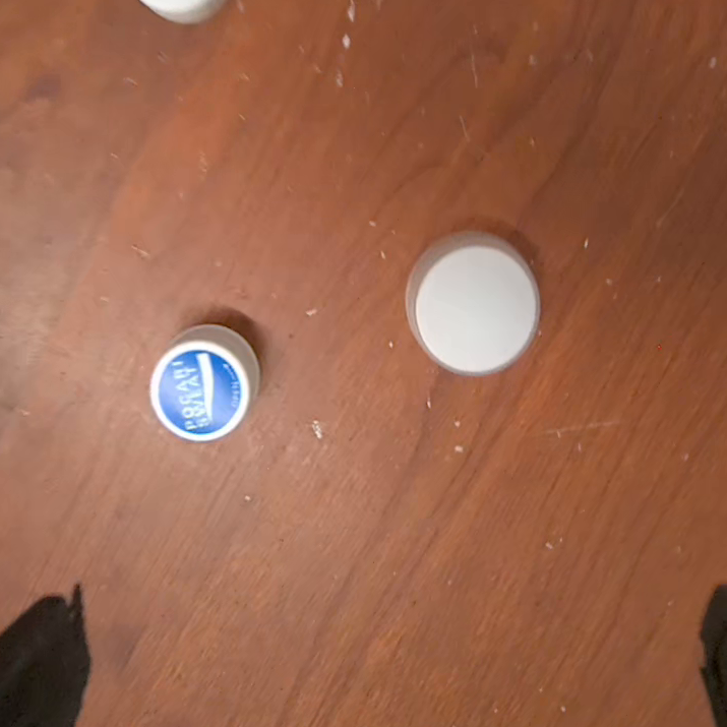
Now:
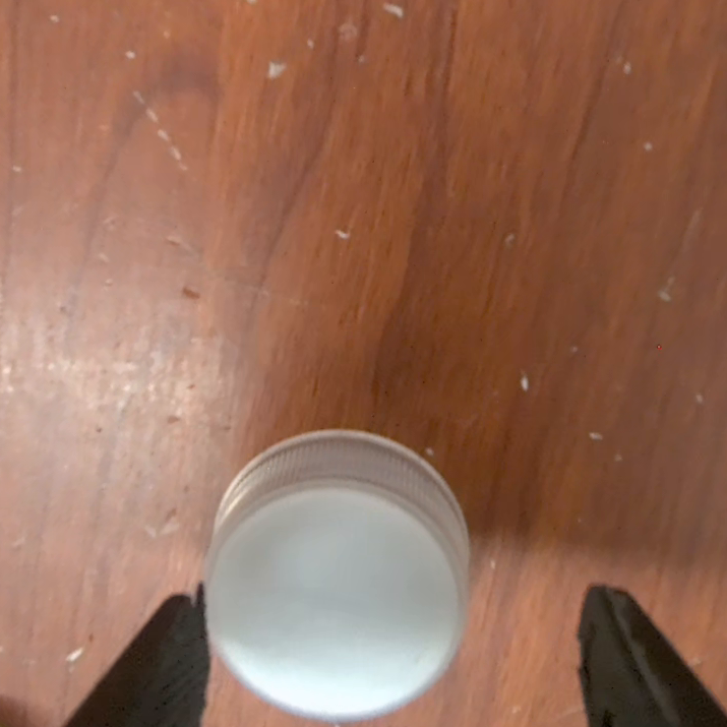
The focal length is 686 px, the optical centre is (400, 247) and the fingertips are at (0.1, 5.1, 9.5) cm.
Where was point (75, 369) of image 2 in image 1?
[383, 160]
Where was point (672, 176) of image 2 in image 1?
[677, 171]
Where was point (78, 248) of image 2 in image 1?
[412, 104]
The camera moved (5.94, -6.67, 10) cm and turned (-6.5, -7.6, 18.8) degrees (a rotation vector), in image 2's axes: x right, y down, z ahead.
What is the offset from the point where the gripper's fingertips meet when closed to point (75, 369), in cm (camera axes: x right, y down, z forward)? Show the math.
Match in image 1: (383, 160)
Lens distortion: small
Corrected for the turn = (383, 160) rotated by (6.5, 7.6, -18.8) degrees = (433, 76)
Disparity in x = 433 - 75 = 358 px
Pixels from centre = 433 - 400 = 33 px
Depth = (focal length * move right - pixels from centre * move ahead) / disparity = (686 * 5.94 - 33 * 10) / 358 = (4074.84 - 330) / 358 = 3744.84 / 358 = 10.5 cm
Right of the camera ≈ -4.9 cm
Down from the camera ≈ 1.7 cm
Offset = (right, down, depth) - fingertips = (-4.9, 1.7, 10.5) - (0.1, 5.1, 9.5) = (-5.0, -3.4, 1.0) cm
Between the fingers? no
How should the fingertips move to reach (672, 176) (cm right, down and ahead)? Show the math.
Match in image 1: (677, 171)
Lens distortion: small
Corrected for the turn = (677, 171) rotated by (6.5, 7.6, -18.8) degrees = (740, -25)
Disparity in y = -25 - 176 = -201 px
Pixels from centre = -25 - 247 = -272 px
Depth = (focal length * move down - pixels from centre * move ahead) / disparity = (686 * (-6.67) - (-272) * 10) / (-201) = (-4575.62 - (-2720)) / (-201) = -1855.62 / (-201) = 9.2 cm
Right of the camera = (x - centre x) * depth / focal length = (672 - 400) * 9.2 / 686 = 3.6 cm
Down from the camera = (y - centre y) * depth / focal length = (176 - 247) * 9.2 / 686 = -1.0 cm
Offset = (right, down, depth) - fingertips = (3.6, -1.0, 9.2) - (0.1, 5.1, 9.5) = (3.5, -6.1, -0.3) cm
Between the fingers? no
